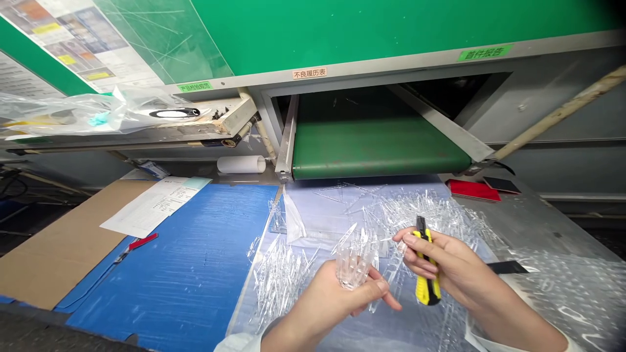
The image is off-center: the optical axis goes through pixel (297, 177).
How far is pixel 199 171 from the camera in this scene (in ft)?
2.325

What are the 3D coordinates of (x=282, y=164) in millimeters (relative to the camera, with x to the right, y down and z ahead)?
(-41, -47, 419)

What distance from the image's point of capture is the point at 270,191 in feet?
1.783

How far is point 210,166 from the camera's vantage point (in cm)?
70.4

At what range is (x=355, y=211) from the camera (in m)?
0.431

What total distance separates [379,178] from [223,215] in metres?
0.531

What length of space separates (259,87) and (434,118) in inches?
20.48

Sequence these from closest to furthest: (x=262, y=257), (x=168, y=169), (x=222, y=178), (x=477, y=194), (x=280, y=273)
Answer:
(x=280, y=273) → (x=262, y=257) → (x=477, y=194) → (x=222, y=178) → (x=168, y=169)

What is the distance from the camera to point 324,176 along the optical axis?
405 mm

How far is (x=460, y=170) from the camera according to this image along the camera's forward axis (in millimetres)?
381

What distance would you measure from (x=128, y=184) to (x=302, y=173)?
82.8 cm

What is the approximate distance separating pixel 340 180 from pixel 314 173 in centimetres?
15.1

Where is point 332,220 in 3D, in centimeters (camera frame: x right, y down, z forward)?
(9.4, 15.5, 42.1)

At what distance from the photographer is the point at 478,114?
0.411 m

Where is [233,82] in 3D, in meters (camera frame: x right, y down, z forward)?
(-0.145, -0.284, 0.346)

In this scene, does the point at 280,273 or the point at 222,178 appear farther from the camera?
the point at 222,178

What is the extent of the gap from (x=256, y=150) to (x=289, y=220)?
0.390m

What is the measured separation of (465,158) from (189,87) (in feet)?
2.301

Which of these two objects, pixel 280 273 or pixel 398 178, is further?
pixel 398 178

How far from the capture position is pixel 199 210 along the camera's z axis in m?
0.521

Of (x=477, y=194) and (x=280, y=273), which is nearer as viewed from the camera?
(x=280, y=273)

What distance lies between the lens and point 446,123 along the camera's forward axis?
423 millimetres

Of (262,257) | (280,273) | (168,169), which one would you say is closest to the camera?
(280,273)
